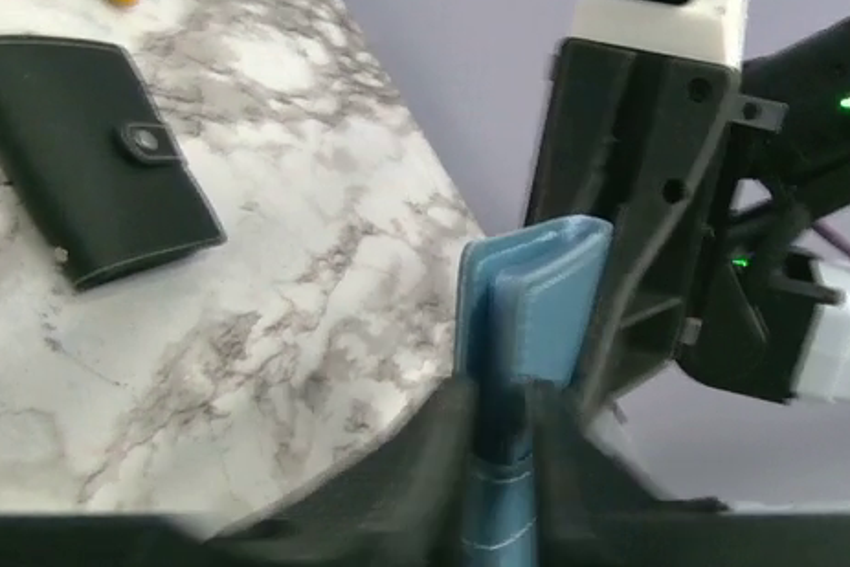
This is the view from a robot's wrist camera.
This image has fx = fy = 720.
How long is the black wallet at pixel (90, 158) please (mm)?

106mm

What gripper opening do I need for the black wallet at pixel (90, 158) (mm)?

73mm

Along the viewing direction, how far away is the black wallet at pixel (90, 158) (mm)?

302mm

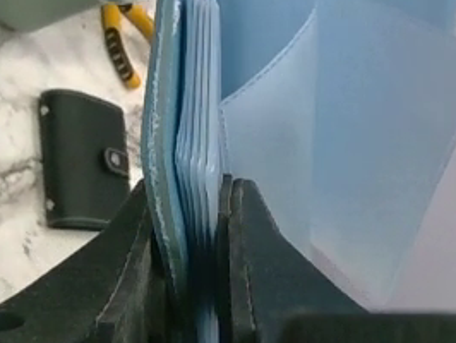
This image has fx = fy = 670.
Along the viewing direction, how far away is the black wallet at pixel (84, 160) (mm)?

506mm

